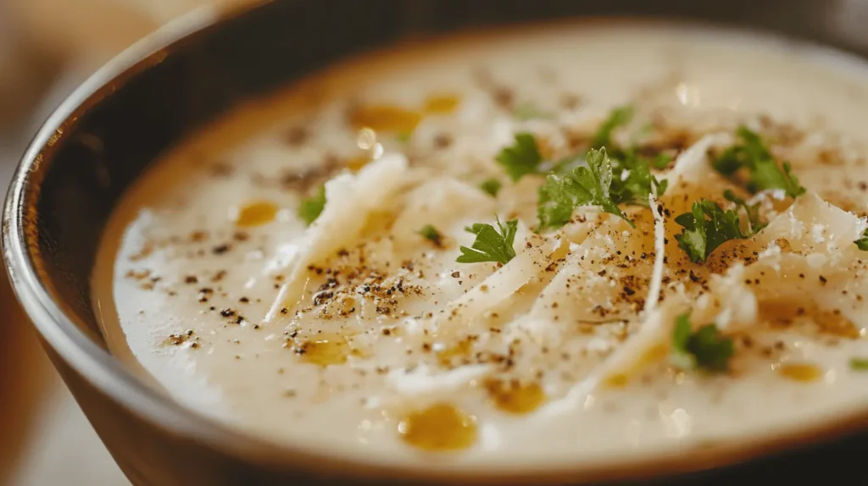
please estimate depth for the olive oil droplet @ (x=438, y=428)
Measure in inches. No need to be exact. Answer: 8 inches
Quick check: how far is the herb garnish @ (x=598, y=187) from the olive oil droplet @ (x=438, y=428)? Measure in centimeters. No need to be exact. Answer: 5 centimeters
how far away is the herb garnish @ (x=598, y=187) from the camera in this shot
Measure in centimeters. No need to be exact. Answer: 22 centimeters
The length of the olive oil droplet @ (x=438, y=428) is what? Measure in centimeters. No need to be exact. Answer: 1 centimeter
